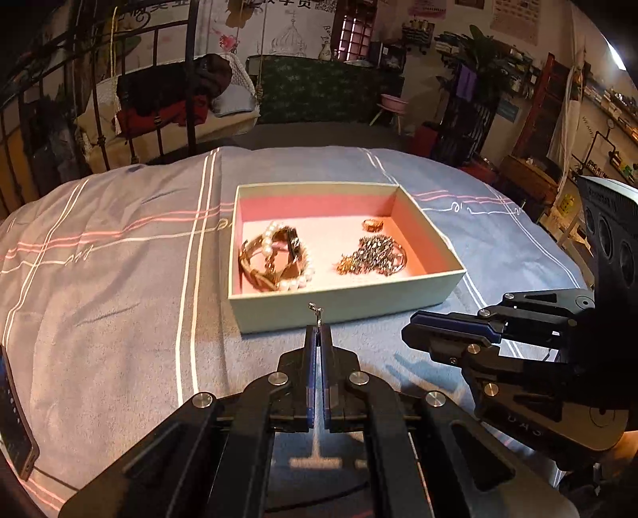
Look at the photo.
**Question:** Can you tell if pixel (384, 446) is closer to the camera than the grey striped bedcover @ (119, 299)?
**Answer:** yes

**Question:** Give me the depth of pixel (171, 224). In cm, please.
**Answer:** 27.2 centimeters

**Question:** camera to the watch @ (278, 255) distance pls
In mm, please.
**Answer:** 218 millimeters

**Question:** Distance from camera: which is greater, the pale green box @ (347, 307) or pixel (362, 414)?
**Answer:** the pale green box @ (347, 307)

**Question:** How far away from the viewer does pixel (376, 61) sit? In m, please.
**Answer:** 2.137 meters

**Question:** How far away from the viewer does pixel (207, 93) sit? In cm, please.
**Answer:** 109.9 centimeters

